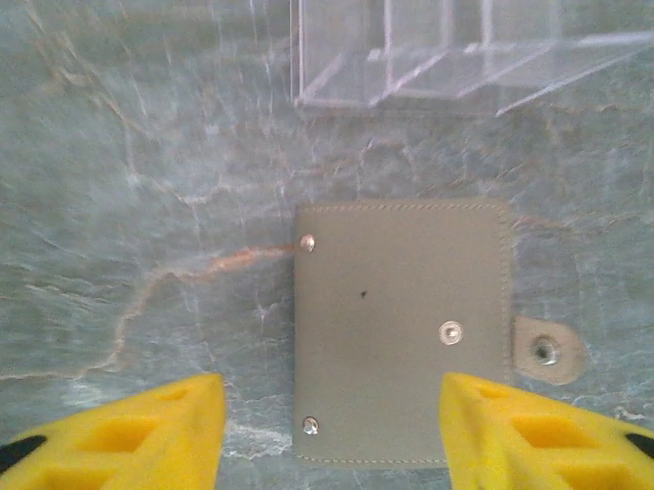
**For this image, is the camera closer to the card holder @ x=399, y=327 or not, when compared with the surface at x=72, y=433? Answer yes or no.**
no

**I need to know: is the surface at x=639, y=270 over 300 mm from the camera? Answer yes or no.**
no

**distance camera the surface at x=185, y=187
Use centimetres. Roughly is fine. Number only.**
17

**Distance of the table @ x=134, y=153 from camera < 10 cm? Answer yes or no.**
no

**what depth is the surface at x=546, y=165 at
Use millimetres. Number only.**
183

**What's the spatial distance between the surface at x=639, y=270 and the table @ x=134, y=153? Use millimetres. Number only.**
234

